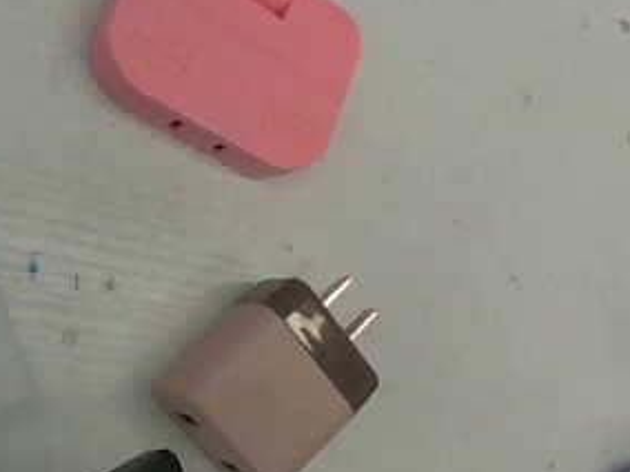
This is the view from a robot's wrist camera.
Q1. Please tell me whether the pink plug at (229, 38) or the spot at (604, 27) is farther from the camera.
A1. The spot at (604, 27).

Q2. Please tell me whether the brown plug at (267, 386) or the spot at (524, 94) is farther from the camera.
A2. The spot at (524, 94).

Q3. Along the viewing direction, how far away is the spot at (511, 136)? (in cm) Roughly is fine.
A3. 31 centimeters.

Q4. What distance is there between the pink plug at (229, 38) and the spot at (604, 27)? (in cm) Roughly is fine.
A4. 17 centimeters.

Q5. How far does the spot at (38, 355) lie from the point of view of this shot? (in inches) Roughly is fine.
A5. 9 inches.

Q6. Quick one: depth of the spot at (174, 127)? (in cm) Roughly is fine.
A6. 24 centimeters.

